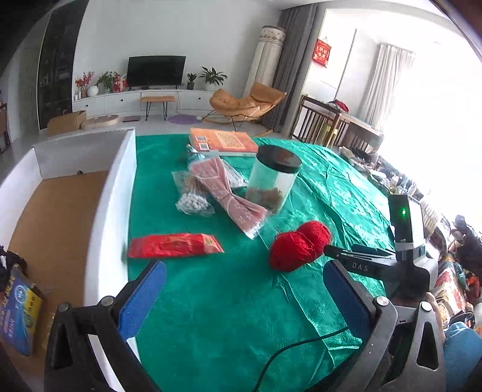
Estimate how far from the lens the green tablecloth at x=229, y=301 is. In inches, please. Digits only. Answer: 8.9
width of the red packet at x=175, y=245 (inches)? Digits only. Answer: 1.3
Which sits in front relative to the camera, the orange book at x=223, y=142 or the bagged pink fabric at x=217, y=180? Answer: bagged pink fabric
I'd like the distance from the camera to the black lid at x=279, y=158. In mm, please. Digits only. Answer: 315
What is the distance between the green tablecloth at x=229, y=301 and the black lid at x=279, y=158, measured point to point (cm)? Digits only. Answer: 24.4
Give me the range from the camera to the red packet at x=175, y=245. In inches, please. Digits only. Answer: 9.4
